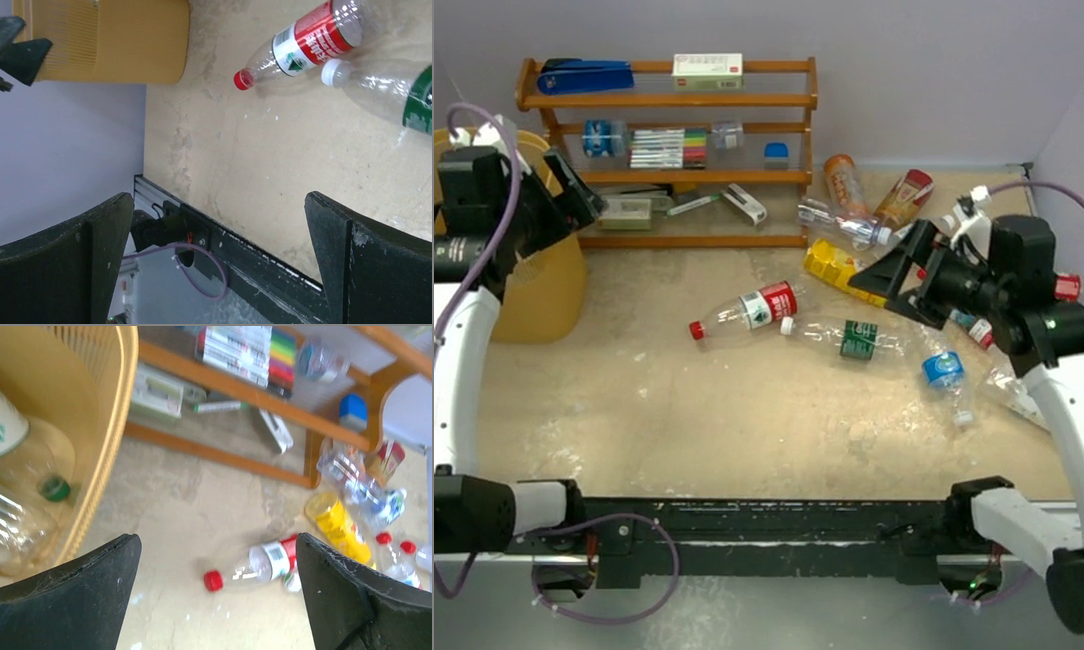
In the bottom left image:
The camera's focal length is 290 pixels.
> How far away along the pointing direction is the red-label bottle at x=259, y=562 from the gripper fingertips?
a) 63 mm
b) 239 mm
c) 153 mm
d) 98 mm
c) 153 mm
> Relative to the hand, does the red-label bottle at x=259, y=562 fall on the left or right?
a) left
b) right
b) right
